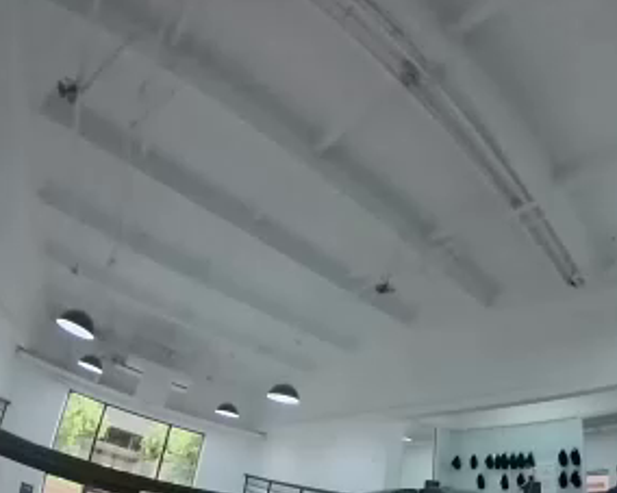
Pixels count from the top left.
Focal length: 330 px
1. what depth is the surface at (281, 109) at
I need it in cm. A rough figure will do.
Somewhere near 288 cm.
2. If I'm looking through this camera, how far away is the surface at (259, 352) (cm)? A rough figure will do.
Estimated at 618 cm.
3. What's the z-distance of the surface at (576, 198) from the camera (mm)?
Close to 2285 mm.
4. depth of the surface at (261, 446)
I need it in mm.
Looks like 6373 mm.
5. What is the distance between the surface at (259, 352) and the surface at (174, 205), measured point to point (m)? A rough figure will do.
My estimate is 3.29 m.
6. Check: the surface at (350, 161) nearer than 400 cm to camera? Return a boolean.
True
